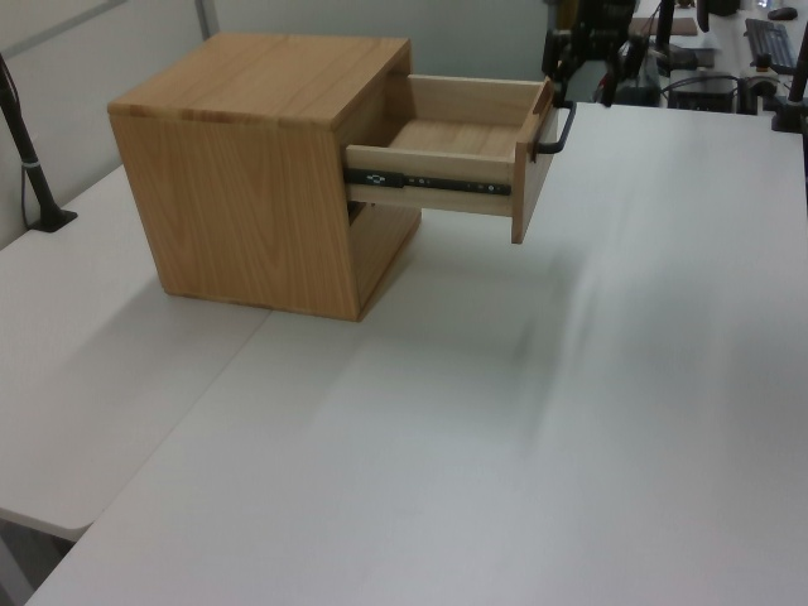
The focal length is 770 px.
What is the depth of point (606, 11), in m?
0.988
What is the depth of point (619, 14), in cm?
98.9
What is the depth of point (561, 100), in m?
1.076
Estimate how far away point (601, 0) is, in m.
0.982
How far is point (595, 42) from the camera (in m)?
1.025
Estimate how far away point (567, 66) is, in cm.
106.7
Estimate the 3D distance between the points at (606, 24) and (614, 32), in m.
0.040
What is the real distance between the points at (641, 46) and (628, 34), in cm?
2.8
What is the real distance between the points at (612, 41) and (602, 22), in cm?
4.4
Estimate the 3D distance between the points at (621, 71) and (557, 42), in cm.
11.2
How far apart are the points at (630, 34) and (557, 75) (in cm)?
11.3
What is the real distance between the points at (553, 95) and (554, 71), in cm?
4.5
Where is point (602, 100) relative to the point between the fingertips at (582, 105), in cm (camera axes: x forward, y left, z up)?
0.9, -3.1, 1.0
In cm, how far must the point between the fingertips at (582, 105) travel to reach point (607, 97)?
3.6
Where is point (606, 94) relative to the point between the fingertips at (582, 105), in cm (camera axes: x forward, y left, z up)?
-0.2, -3.4, 1.6
